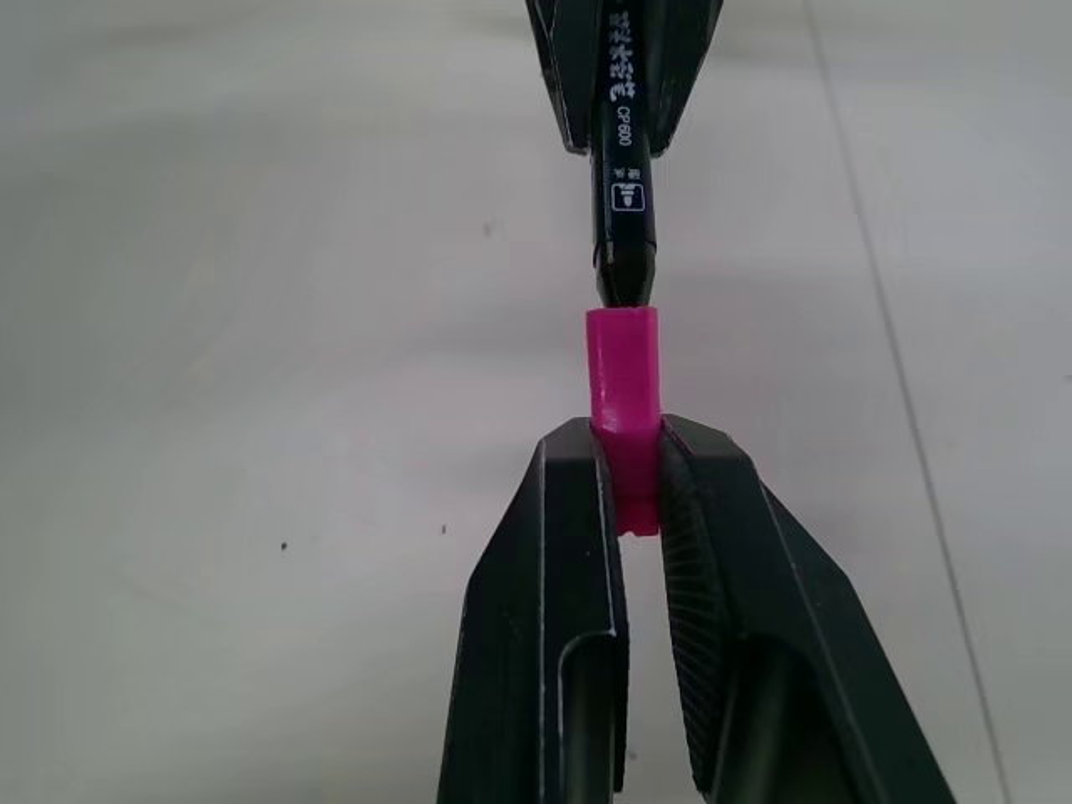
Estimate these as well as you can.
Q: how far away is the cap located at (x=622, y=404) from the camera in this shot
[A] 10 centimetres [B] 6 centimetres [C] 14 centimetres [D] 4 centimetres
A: A
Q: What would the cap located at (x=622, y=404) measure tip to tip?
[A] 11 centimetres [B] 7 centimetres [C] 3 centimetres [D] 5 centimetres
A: C
